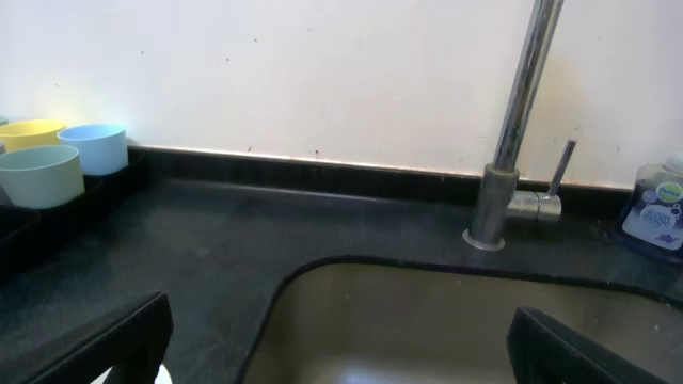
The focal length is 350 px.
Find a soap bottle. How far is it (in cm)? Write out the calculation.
Position in the image: (652, 208)
Edges: (649, 164), (649, 254)
Size in the image = 254 - 164 = 90 px
Actual size ≈ 10.6 cm
Depth = focal length · actual size / size in the image = 350 · 10.6 / 90 = 41.2 cm
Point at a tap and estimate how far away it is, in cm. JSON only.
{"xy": [512, 139], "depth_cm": 35.8}
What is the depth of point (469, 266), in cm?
37.1
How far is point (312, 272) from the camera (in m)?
0.357
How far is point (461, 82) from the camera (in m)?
0.434
